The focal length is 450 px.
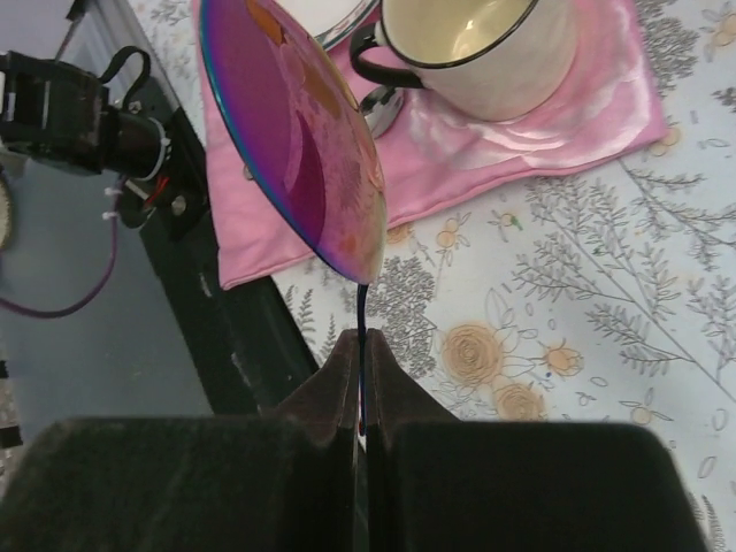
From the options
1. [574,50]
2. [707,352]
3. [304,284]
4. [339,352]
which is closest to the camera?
[339,352]

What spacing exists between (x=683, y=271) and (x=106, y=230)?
0.569 m

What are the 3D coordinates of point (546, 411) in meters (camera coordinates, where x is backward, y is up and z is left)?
(-0.264, -0.076, -0.105)

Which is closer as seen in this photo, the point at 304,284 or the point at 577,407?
the point at 577,407

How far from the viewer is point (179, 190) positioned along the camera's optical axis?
45.5 centimetres

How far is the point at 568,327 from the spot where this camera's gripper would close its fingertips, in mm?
161

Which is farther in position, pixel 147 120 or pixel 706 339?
pixel 147 120

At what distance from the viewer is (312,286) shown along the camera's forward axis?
14.27 inches

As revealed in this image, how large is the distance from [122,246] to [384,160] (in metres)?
0.356

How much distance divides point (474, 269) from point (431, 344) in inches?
2.27

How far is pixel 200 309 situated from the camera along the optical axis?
43.4cm

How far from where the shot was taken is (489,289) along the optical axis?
0.939ft

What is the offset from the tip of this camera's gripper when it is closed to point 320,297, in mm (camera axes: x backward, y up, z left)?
(-208, 6, 37)

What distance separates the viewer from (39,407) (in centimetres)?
60.1

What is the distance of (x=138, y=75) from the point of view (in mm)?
514

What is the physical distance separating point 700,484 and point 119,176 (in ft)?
1.949

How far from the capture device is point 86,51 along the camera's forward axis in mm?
595

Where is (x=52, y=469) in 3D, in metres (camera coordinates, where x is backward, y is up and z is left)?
(-0.032, -0.013, 0.022)

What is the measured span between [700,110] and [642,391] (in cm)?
15.0

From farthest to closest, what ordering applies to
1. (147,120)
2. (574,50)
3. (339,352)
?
(147,120) > (574,50) > (339,352)

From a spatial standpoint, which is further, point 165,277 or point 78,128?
point 165,277

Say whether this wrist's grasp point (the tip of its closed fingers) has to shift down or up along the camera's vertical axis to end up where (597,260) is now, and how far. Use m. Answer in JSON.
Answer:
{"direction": "up", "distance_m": 0.031}

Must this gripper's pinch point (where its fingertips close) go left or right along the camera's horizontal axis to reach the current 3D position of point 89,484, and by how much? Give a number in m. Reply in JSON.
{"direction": "left", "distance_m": 0.018}

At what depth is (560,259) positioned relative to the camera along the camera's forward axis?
264 mm

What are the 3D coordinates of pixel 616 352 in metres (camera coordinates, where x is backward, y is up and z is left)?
(-0.246, -0.039, -0.136)

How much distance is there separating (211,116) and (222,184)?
0.071m

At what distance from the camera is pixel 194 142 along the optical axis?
1.495 ft
